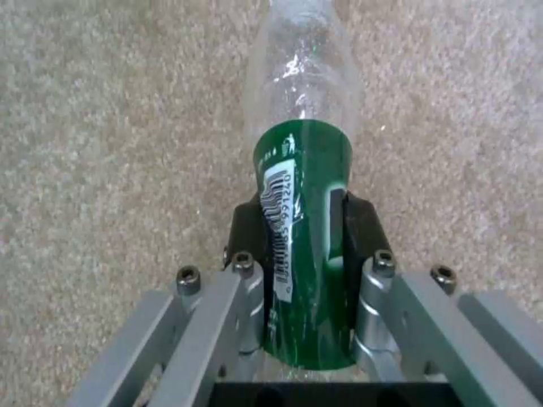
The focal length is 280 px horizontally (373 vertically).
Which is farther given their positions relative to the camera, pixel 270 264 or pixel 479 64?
pixel 479 64

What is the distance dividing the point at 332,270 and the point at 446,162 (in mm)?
99

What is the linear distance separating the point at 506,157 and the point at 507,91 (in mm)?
31

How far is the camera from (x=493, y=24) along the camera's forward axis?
0.545 ft

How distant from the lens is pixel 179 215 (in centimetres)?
14.9

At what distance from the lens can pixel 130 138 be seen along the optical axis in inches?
6.10

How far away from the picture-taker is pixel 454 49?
163 mm

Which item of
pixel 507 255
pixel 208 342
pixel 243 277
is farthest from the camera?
pixel 507 255

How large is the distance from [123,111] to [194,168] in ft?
0.161

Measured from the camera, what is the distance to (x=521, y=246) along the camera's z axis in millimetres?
148

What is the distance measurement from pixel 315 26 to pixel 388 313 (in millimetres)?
97

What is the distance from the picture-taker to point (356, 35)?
16.3cm

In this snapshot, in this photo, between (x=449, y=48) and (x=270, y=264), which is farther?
(x=449, y=48)

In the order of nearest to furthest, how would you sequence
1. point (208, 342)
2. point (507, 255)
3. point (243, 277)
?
point (208, 342)
point (243, 277)
point (507, 255)

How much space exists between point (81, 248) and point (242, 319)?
11.2 cm

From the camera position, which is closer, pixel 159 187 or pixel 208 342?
pixel 208 342

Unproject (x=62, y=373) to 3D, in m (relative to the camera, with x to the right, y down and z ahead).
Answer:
(-0.105, 0.064, 0.137)

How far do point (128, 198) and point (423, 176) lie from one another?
16.3 cm

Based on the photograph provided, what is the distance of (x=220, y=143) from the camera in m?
0.155

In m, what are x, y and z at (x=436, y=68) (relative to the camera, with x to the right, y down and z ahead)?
(0.097, -0.060, 0.161)

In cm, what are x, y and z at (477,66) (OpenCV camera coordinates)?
(12.1, -6.1, 16.2)

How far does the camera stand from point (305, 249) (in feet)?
0.333

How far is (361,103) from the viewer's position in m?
0.158
